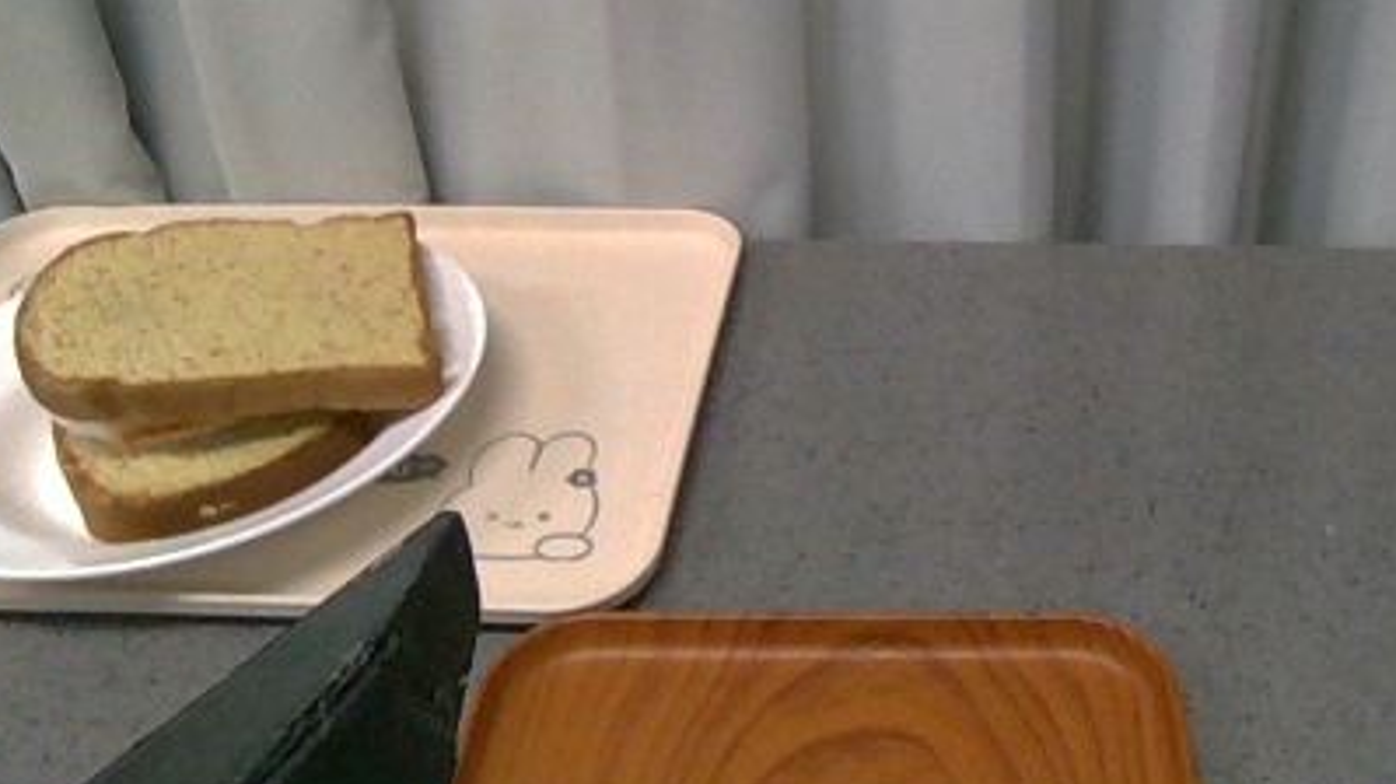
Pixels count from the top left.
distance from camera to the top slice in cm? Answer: approximately 49.9 cm
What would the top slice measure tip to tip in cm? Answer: approximately 14.1 cm
